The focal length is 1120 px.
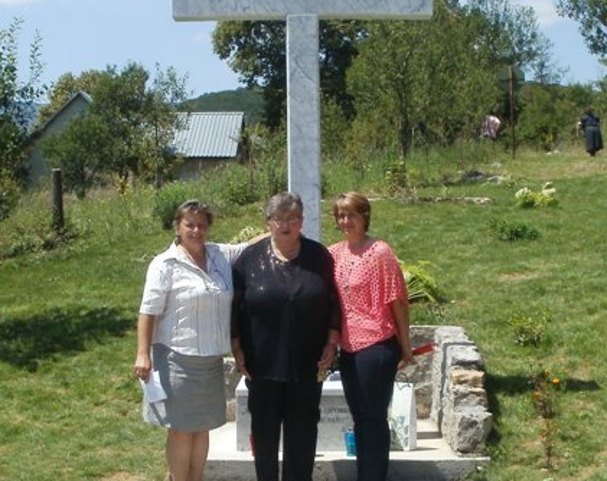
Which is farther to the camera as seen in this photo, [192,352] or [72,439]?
[72,439]

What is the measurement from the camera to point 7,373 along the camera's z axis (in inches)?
389

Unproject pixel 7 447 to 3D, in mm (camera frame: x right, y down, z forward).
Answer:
(-2029, 1420, 7690)

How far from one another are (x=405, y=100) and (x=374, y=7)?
53.3 ft

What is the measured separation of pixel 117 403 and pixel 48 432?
0.82 m

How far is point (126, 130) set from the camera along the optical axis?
33.9m

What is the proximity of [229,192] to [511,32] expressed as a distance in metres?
38.6

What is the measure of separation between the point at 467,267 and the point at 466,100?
40.5 feet

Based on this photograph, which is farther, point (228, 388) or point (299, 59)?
point (228, 388)

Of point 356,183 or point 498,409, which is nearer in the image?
point 498,409

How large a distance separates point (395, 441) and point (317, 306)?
1.49 meters

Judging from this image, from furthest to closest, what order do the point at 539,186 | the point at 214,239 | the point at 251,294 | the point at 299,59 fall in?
the point at 539,186 → the point at 214,239 → the point at 299,59 → the point at 251,294

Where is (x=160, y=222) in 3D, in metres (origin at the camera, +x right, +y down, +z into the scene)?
(-2.33, -0.29, 18.21)

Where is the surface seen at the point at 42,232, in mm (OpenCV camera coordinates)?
(-4085, -124, 17469)

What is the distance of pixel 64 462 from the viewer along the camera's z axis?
7228mm

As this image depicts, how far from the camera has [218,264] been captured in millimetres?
5718

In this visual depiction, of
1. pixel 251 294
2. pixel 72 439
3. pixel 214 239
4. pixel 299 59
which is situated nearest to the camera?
pixel 251 294

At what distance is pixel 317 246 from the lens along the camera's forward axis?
5726mm

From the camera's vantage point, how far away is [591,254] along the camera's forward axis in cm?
1266

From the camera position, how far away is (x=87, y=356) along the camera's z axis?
1011 cm

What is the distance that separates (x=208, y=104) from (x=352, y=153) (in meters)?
55.2

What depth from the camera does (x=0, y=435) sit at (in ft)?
26.1

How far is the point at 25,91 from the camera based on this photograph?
11.7 metres
